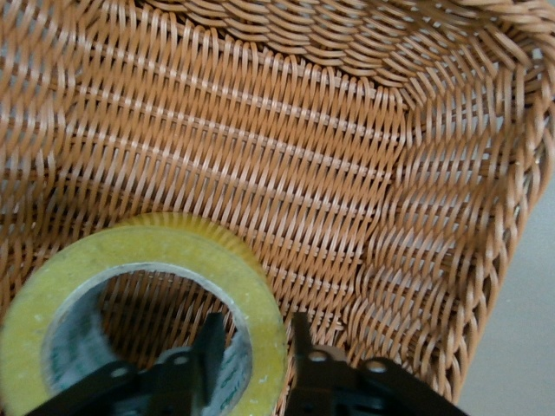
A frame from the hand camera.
Which is farther out, the point at (58, 366) or the point at (287, 102)? Answer: The point at (287, 102)
Which is farther out, the point at (457, 387) or the point at (492, 399)? Answer: The point at (492, 399)
Which is farther out, the point at (132, 368) or the point at (346, 131)? Answer: The point at (346, 131)
